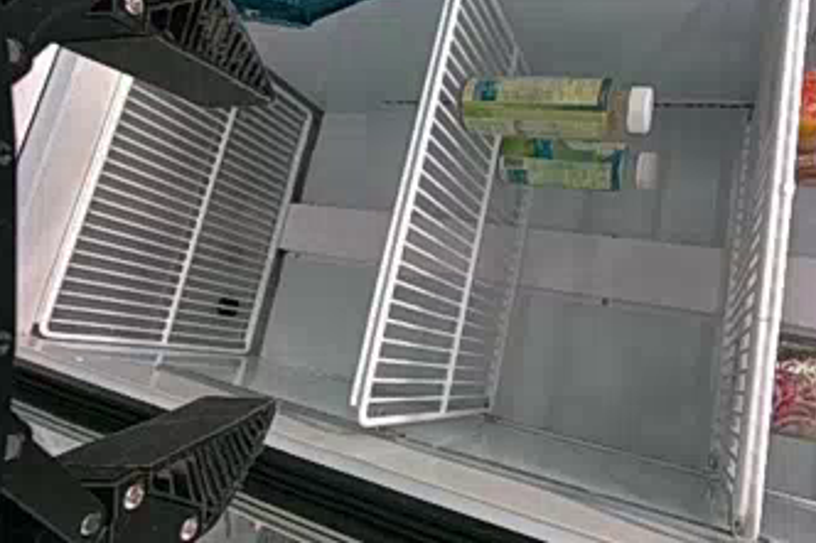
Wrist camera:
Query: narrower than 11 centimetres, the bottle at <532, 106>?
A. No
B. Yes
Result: B
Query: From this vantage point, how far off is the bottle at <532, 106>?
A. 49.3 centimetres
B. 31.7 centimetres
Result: A
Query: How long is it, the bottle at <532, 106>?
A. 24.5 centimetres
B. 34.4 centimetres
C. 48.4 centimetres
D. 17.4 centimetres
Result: D
